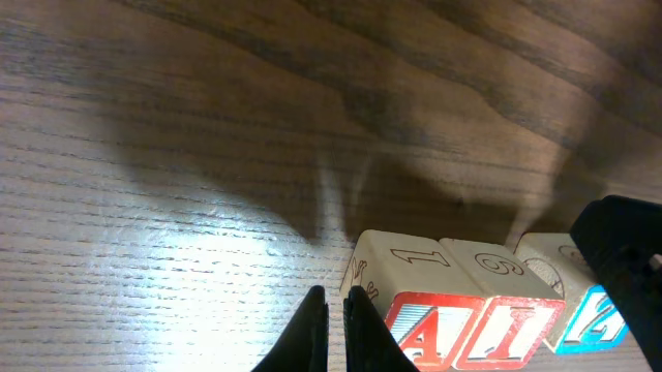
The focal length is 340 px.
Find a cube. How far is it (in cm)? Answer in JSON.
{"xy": [426, 296], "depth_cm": 8.8}
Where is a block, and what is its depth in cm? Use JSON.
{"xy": [590, 330], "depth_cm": 11.2}
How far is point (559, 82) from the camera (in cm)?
10.4
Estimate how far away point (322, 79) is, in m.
0.088
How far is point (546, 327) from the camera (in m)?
0.105
